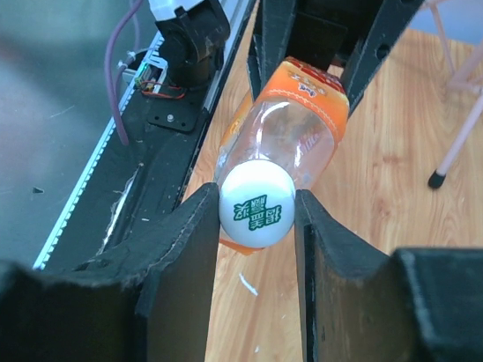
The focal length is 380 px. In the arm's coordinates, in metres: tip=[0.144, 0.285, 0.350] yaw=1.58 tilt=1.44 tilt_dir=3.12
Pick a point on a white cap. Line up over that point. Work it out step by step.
White cap: pixel (256, 198)
Going straight down, the gripper lands at: (257, 195)
Error right in the picture ~ -0.001 m
Error up in the picture ~ -0.004 m
Picture right, in the arm's axes = (cos(yaw), sin(yaw)) = (cos(1.58), sin(1.58)) = (-0.009, 1.000)
Picture up, in the arm's axes = (-sin(yaw), cos(yaw)) = (-1.000, -0.009)
Move = error right * picture right + error up * picture up = -0.001 * (-0.009, 1.000) + (-0.004) * (-1.000, -0.009) = (0.004, -0.001) m
Goal = tip + move = (0.144, 0.285) + (0.004, -0.001) = (0.148, 0.284) m
Length of the move = sqrt(0.004**2 + (-0.001)**2) = 0.004 m
Lined up to begin with (within 0.02 m)? 0.004 < 0.02, so yes
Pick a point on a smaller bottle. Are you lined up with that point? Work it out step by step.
Smaller bottle: pixel (287, 129)
Going straight down, the gripper lands at: (257, 195)
Error right in the picture ~ 0.013 m
Error up in the picture ~ 0.036 m
Picture right, in the arm's axes = (cos(yaw), sin(yaw)) = (cos(1.58), sin(1.58)) = (-0.009, 1.000)
Picture up, in the arm's axes = (-sin(yaw), cos(yaw)) = (-1.000, -0.009)
Move = error right * picture right + error up * picture up = 0.013 * (-0.009, 1.000) + 0.036 * (-1.000, -0.009) = (-0.036, 0.013) m
Goal = tip + move = (0.144, 0.285) + (-0.036, 0.013) = (0.108, 0.298) m
Length of the move = sqrt((-0.036)**2 + 0.013**2) = 0.038 m
Lined up (within 0.02 m)? 0.038 >= 0.02, so no
